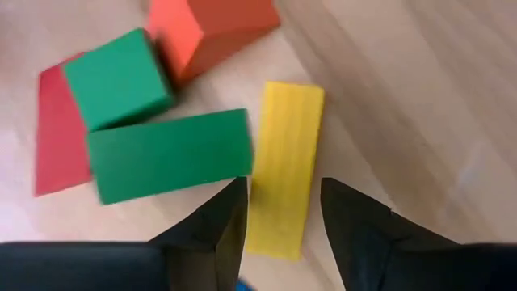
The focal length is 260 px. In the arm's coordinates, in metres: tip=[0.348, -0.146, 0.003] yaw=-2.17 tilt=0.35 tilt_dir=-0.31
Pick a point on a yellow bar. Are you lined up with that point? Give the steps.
Yellow bar: at (282, 165)
Going straight down, the gripper lands at: (284, 192)
Gap right in the image ~ -0.001 m
Gap up in the image ~ 0.012 m
Image right, in the arm's axes = (cos(yaw), sin(yaw)) = (cos(-2.17), sin(-2.17)) = (-0.564, -0.826)
Image up, in the arm's axes = (-sin(yaw), cos(yaw)) = (0.826, -0.564)
Move = gap right * image right + gap up * image up = -0.001 * (-0.564, -0.826) + 0.012 * (0.826, -0.564) = (0.010, -0.006) m
Target = tip + move = (0.348, -0.146) + (0.010, -0.006) = (0.358, -0.152) m
Distance to move = sqrt(0.010**2 + (-0.006)**2) = 0.012 m
Lined up (within 0.02 m)? 0.012 < 0.02, so yes
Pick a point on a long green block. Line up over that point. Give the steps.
Long green block: at (169, 153)
Going straight down, the gripper lands at: (284, 192)
Gap right in the image ~ -0.047 m
Gap up in the image ~ 0.017 m
Image right, in the arm's axes = (cos(yaw), sin(yaw)) = (cos(-2.17), sin(-2.17)) = (-0.564, -0.826)
Image up, in the arm's axes = (-sin(yaw), cos(yaw)) = (0.826, -0.564)
Move = gap right * image right + gap up * image up = -0.047 * (-0.564, -0.826) + 0.017 * (0.826, -0.564) = (0.041, 0.029) m
Target = tip + move = (0.348, -0.146) + (0.041, 0.029) = (0.389, -0.117) m
Distance to move = sqrt(0.041**2 + 0.029**2) = 0.050 m
Lined up already (within 0.02 m)? 0.050 >= 0.02, so no
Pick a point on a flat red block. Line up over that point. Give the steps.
Flat red block: at (57, 138)
Going straight down, the gripper lands at: (284, 192)
Gap right in the image ~ -0.093 m
Gap up in the image ~ 0.023 m
Image right, in the arm's axes = (cos(yaw), sin(yaw)) = (cos(-2.17), sin(-2.17)) = (-0.564, -0.826)
Image up, in the arm's axes = (-sin(yaw), cos(yaw)) = (0.826, -0.564)
Move = gap right * image right + gap up * image up = -0.093 * (-0.564, -0.826) + 0.023 * (0.826, -0.564) = (0.071, 0.064) m
Target = tip + move = (0.348, -0.146) + (0.071, 0.064) = (0.419, -0.082) m
Distance to move = sqrt(0.071**2 + 0.064**2) = 0.096 m
Lined up already (within 0.02 m)? 0.096 >= 0.02, so no
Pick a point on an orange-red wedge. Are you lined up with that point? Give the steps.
Orange-red wedge: at (209, 32)
Going straight down, the gripper lands at: (284, 192)
Gap right in the image ~ -0.025 m
Gap up in the image ~ 0.060 m
Image right, in the arm's axes = (cos(yaw), sin(yaw)) = (cos(-2.17), sin(-2.17)) = (-0.564, -0.826)
Image up, in the arm's axes = (-sin(yaw), cos(yaw)) = (0.826, -0.564)
Move = gap right * image right + gap up * image up = -0.025 * (-0.564, -0.826) + 0.060 * (0.826, -0.564) = (0.064, -0.013) m
Target = tip + move = (0.348, -0.146) + (0.064, -0.013) = (0.412, -0.159) m
Distance to move = sqrt(0.064**2 + (-0.013)**2) = 0.065 m
Lined up (within 0.02 m)? 0.065 >= 0.02, so no
